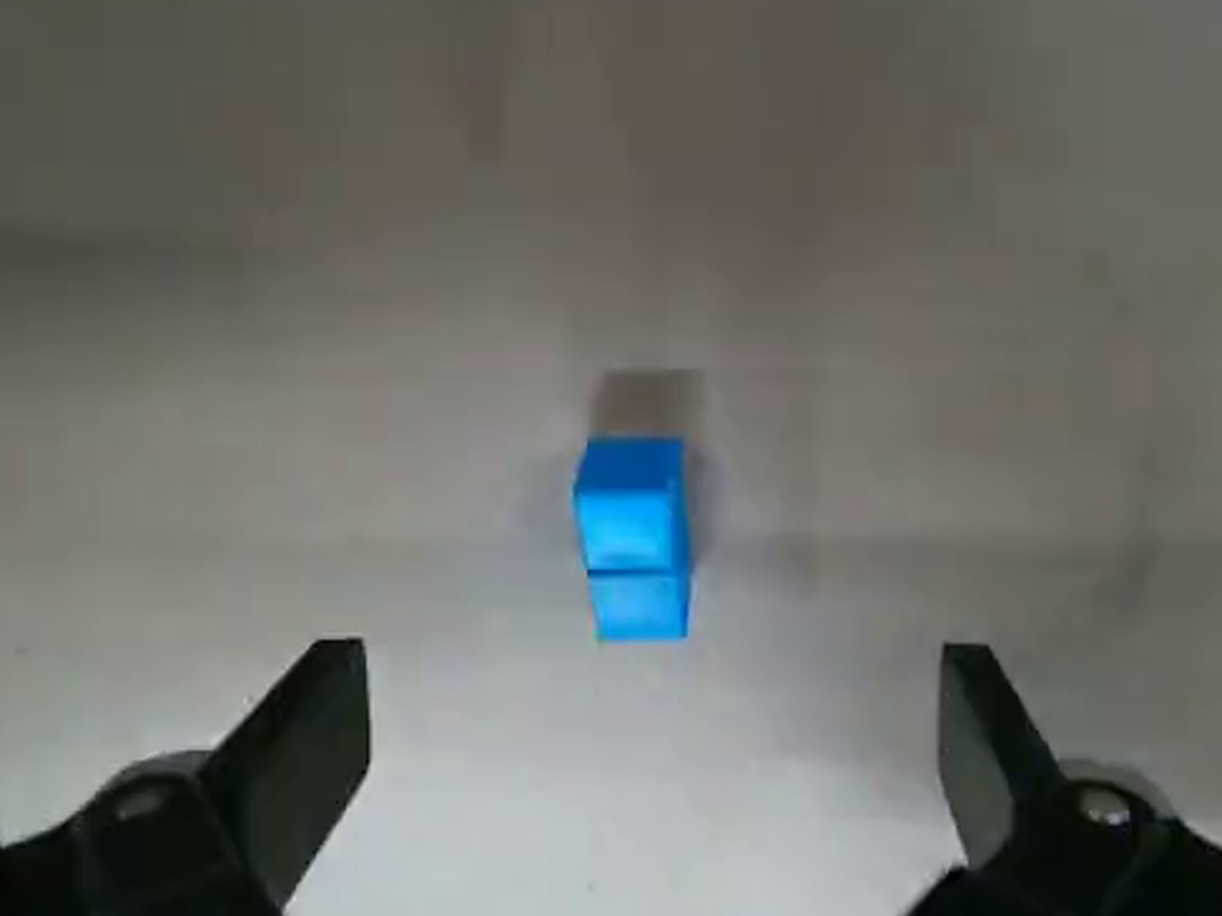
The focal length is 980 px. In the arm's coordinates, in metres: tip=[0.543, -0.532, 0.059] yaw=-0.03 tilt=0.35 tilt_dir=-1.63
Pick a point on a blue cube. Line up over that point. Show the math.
Blue cube: at (636, 535)
Spot straight below the gripper: (673, 525)
Gap right in the picture ≈ -0.008 m
Gap up in the picture ≈ -0.002 m
Picture right, in the arm's axes = (cos(yaw), sin(yaw)) = (cos(-0.03), sin(-0.03)) = (1.000, -0.030)
Picture up, in the arm's axes = (-sin(yaw), cos(yaw)) = (0.030, 1.000)
Move = gap right · picture right + gap up · picture up = -0.008 · (1.000, -0.030) + (-0.002) · (0.030, 1.000) = (-0.008, -0.002) m
Goal = tip + move = (0.543, -0.532) + (-0.008, -0.002) = (0.535, -0.534) m
Length of the move = √((-0.008)² + (-0.002)²) = 0.008 m
Already lined up (within 0.02 m)? 0.008 < 0.02, so yes
